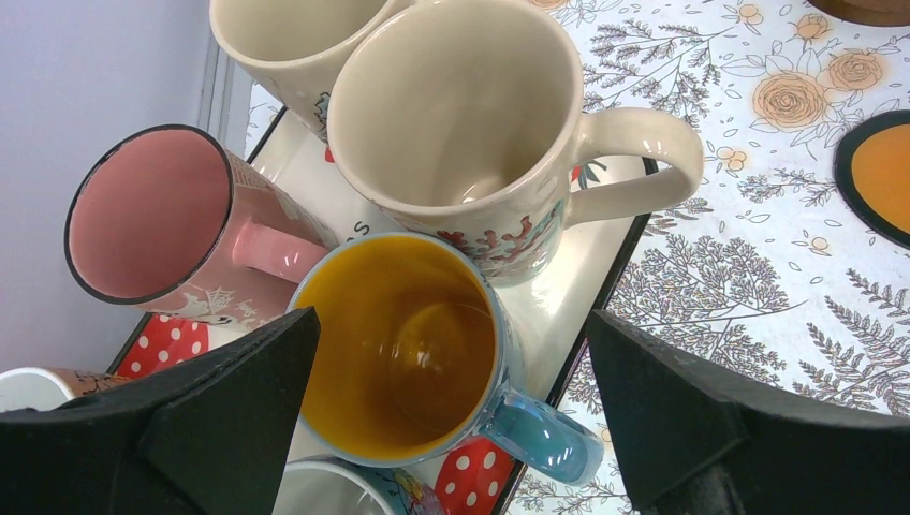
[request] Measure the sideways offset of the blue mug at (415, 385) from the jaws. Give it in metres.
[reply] Left 0.022 metres.
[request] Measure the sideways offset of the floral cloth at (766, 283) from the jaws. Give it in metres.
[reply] Right 0.173 metres.
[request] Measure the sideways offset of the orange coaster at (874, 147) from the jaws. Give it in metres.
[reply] Right 0.239 metres.
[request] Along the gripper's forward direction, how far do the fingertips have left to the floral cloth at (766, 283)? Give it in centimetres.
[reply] Around 7.2 centimetres.
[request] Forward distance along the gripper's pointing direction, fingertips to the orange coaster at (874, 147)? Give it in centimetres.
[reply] Around 13.6 centimetres.
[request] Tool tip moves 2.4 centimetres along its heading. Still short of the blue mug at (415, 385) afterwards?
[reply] Yes.
